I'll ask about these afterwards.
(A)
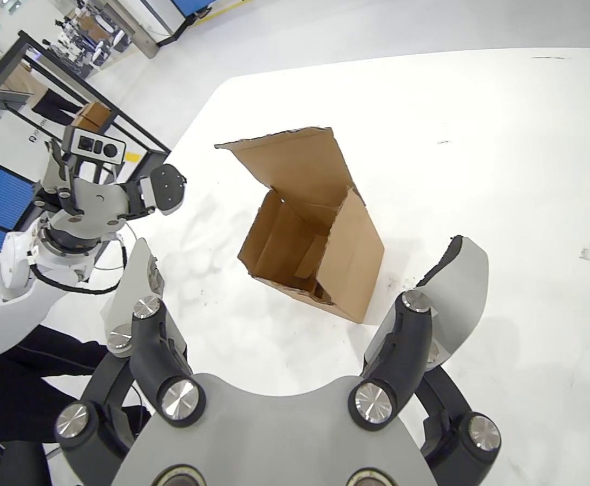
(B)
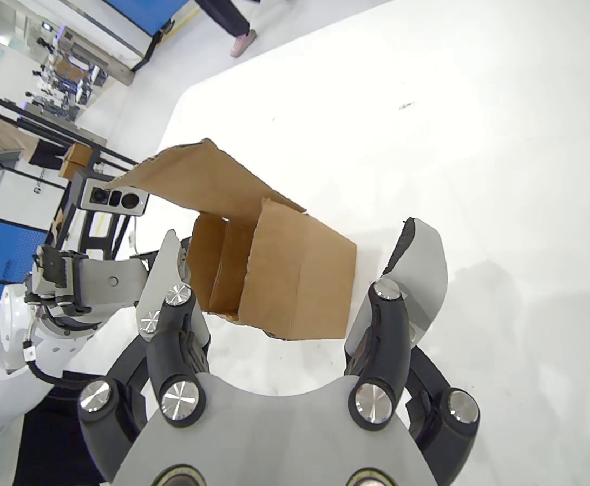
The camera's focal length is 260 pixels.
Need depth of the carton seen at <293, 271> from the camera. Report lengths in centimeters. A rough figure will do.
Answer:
About 16 cm from the camera.
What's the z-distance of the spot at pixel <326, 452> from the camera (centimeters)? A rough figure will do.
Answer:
Somewhere near 5 cm.
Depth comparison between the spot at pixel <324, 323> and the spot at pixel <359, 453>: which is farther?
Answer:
The spot at pixel <324, 323> is deeper.
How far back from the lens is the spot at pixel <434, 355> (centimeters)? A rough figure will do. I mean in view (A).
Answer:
About 8 cm from the camera.
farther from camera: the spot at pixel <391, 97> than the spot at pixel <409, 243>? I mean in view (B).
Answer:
yes
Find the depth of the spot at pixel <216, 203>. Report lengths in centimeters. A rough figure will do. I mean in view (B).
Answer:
I'd say 17 cm.
